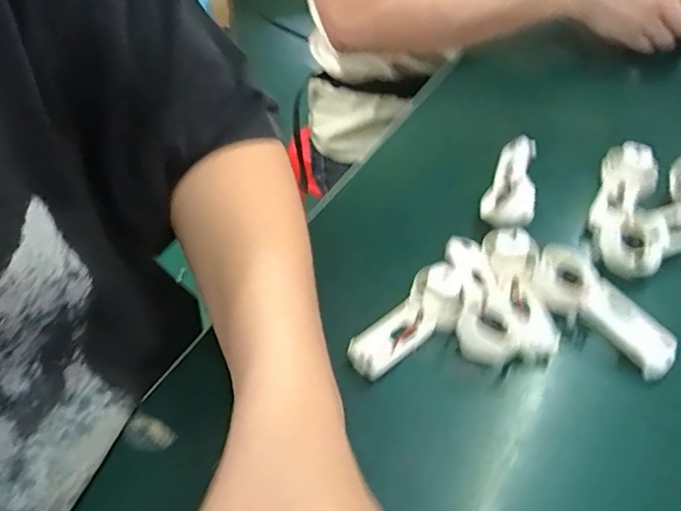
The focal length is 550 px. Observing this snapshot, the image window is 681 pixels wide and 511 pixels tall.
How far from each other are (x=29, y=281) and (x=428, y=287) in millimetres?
225

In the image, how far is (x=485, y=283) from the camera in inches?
13.95

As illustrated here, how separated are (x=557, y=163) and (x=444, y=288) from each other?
33.9 cm

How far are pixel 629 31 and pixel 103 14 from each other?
52.1 cm

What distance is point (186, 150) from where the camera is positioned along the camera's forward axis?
12.15 inches

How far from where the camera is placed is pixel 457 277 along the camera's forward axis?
351 mm

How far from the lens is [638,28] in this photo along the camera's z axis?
549mm

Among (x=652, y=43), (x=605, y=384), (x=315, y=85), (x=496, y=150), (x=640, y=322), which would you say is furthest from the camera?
(x=315, y=85)

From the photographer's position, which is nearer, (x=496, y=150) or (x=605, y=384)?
(x=605, y=384)

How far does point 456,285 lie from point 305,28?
1.875ft

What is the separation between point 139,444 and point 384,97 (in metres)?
0.558

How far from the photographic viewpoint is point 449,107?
64.8 cm

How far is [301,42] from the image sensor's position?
2.634 ft

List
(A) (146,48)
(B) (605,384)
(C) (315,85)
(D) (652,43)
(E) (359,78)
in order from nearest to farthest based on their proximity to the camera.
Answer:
(A) (146,48) < (B) (605,384) < (D) (652,43) < (E) (359,78) < (C) (315,85)

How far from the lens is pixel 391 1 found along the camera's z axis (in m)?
0.520

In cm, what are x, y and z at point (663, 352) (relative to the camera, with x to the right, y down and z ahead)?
(19.0, 5.7, 32.8)

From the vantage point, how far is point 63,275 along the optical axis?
0.249m

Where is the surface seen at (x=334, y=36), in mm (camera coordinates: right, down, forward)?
(-6, -234, 589)

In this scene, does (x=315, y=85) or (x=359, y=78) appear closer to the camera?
(x=359, y=78)

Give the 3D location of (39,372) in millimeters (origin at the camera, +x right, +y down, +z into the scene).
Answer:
(-152, 59, 275)

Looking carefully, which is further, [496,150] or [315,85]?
[315,85]

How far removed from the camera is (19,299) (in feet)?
0.755

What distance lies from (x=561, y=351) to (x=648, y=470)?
9.1 cm
